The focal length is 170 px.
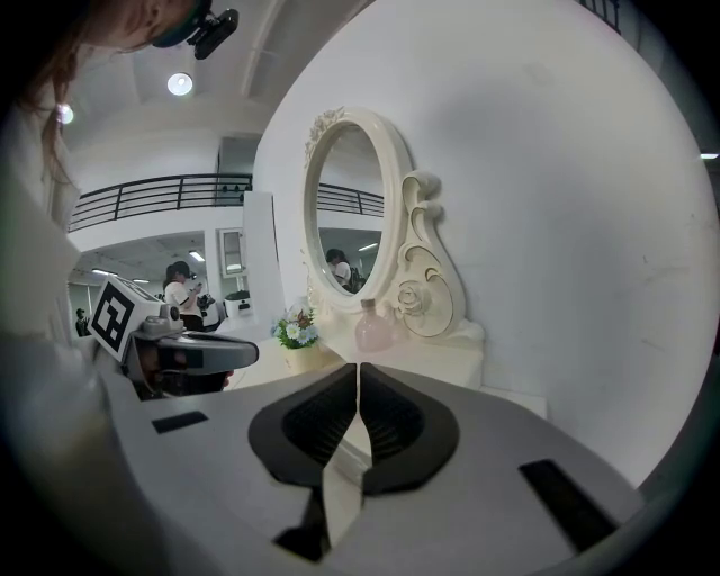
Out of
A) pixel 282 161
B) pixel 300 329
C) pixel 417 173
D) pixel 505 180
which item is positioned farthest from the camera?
pixel 282 161

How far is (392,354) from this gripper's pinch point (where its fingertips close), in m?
0.219

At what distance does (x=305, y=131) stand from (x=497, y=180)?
0.967m

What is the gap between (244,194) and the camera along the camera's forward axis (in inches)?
47.52

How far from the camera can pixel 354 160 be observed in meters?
0.448

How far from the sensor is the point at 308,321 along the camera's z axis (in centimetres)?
46.0

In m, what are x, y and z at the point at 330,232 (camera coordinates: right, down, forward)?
(-0.120, -0.194, 0.623)

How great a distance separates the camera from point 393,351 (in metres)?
0.313

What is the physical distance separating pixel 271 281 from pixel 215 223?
260.9 cm

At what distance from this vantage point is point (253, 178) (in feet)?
8.840

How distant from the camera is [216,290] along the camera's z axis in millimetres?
2493

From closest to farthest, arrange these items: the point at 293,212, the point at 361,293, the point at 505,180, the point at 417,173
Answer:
1. the point at 505,180
2. the point at 417,173
3. the point at 361,293
4. the point at 293,212

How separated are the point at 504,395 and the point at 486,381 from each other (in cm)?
4.3

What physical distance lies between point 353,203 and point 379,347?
410 millimetres

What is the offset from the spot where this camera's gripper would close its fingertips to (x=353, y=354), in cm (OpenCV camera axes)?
(-0.9, 8.9, 21.7)

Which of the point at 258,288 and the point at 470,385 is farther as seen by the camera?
the point at 258,288

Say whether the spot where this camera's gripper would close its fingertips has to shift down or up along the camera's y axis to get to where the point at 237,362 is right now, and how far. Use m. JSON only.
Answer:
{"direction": "down", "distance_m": 0.026}

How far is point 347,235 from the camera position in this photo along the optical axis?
1.769ft

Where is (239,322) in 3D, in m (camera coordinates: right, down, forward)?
(-1.232, 0.388, 1.473)

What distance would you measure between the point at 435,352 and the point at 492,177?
1.021ft

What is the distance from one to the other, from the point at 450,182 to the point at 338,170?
41.7cm

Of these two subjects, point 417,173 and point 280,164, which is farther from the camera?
point 280,164

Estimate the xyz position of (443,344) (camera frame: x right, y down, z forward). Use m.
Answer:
(0.148, 0.111, 0.282)

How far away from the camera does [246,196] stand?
1.222 metres

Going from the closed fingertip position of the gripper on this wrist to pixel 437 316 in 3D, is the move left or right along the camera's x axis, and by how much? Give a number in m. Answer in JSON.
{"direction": "right", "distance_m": 0.143}

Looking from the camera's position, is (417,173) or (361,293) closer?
(417,173)

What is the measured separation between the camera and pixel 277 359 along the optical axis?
0.536 metres
